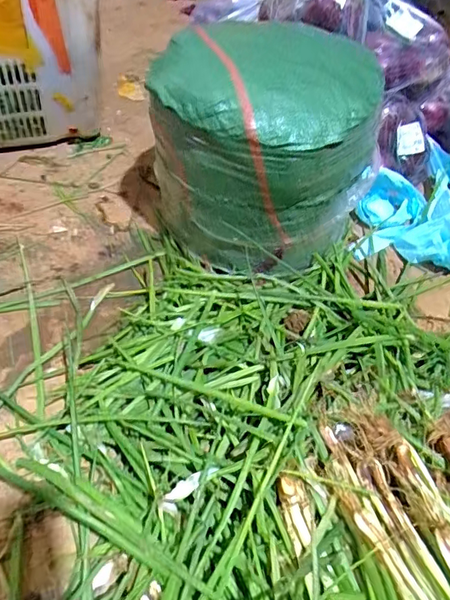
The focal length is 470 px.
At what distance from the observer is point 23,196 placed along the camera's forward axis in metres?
0.748

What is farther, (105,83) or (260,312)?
(105,83)

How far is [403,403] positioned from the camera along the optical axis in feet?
1.715

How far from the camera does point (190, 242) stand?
2.200 feet

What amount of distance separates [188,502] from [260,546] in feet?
0.254

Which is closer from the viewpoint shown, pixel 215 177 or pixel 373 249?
pixel 215 177

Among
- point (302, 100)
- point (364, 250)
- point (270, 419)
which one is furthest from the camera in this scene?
point (364, 250)

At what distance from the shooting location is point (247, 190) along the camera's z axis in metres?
0.565

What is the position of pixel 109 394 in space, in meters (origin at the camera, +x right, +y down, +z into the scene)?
(-0.126, 0.103, 0.510)

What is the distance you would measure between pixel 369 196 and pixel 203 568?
59.9 centimetres

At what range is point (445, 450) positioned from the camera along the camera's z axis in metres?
0.478

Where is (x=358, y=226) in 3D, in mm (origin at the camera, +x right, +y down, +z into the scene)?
(223, -123, 784)

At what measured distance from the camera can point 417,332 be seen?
2.011 ft

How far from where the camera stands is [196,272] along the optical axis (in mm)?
640

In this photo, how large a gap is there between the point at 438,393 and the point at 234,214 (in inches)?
12.85

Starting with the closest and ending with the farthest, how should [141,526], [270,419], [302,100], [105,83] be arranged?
[141,526], [270,419], [302,100], [105,83]

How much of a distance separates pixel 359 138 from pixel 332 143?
2.43 inches

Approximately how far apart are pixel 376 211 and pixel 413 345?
0.270 m

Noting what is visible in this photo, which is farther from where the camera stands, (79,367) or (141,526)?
(79,367)

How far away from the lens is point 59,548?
1.459 feet

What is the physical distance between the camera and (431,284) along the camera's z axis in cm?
71.9

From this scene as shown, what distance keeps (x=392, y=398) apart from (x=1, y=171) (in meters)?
0.687

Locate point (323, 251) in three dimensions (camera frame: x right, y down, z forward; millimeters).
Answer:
(145, -72, 689)
